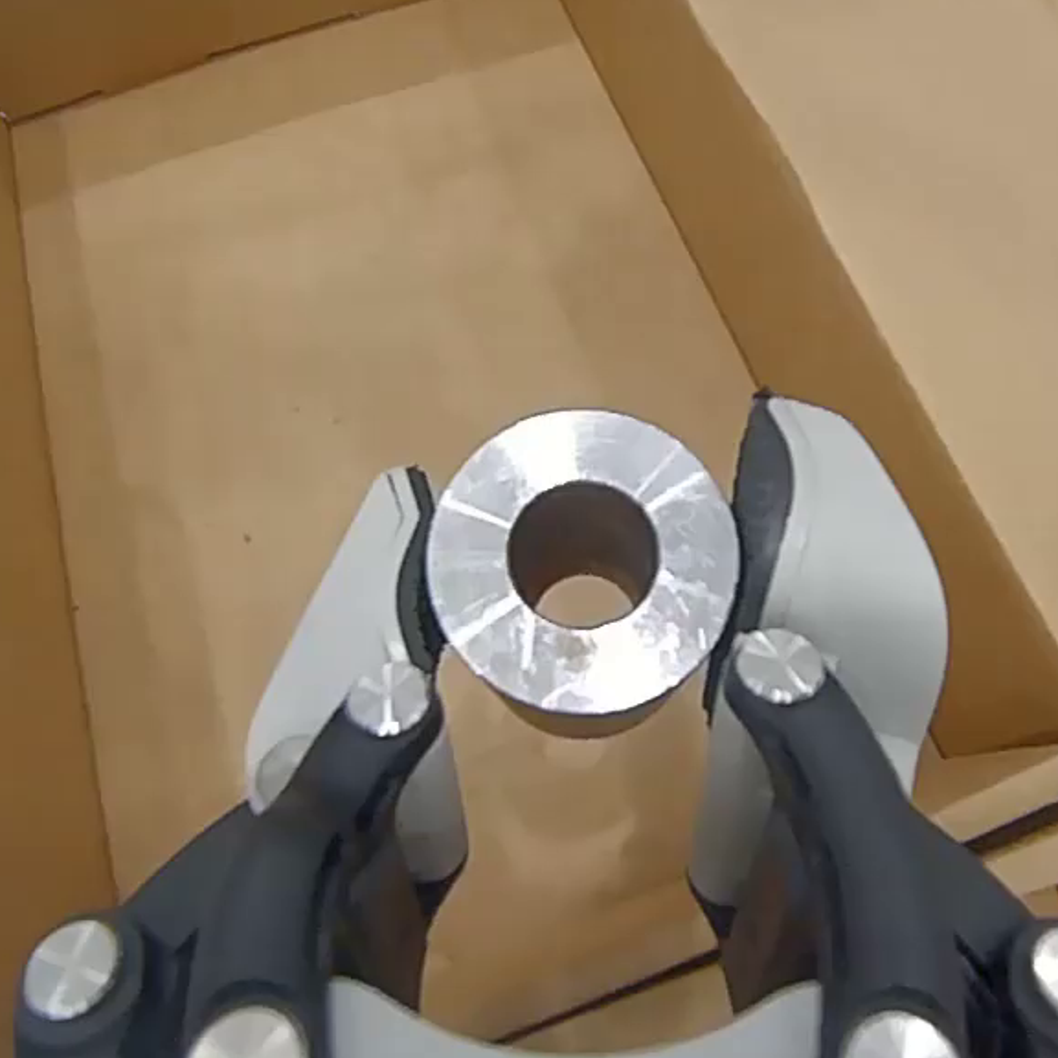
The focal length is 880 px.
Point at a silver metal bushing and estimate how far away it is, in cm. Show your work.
Pixel: (575, 491)
Opposite edges: (473, 453), (692, 671)
Apparent size = √((692 − 473)² + (671 − 453)²) = 309 px
Actual size ≈ 3.8 cm
Depth = focal length × actual size / apparent size = 880 × 3.8 / 309 = 10.8 cm
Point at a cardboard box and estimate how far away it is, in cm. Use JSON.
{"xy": [281, 168], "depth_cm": 29.3}
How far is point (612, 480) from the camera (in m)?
0.111
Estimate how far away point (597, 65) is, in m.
0.303
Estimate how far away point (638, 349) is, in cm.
26.4
